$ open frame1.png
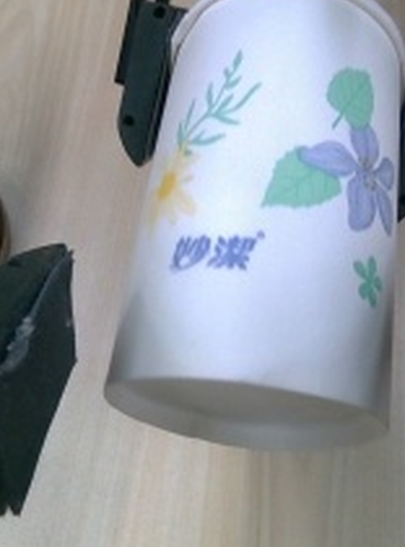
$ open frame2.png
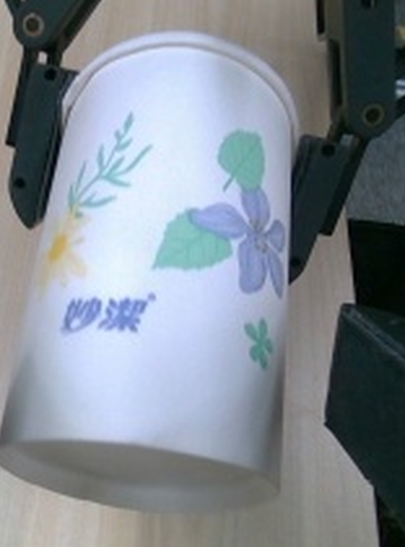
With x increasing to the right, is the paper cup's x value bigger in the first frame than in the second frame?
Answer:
yes
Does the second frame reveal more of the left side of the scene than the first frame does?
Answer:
no
